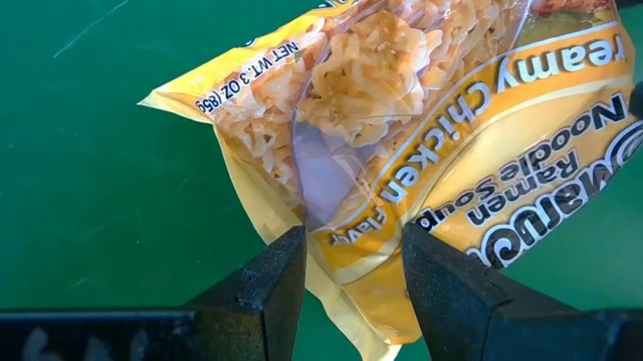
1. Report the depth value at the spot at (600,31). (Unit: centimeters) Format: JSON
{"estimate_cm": 9.3}
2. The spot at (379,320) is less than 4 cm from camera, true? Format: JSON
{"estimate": false}
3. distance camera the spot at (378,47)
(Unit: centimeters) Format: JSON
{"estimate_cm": 9.0}
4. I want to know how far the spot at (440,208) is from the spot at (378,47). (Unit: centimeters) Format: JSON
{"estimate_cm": 5.0}
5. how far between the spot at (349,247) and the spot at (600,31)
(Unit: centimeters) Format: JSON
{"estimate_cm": 9.6}
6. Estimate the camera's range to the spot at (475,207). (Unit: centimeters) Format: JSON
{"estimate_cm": 9.8}
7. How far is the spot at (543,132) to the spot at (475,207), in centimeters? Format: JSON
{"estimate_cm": 2.9}
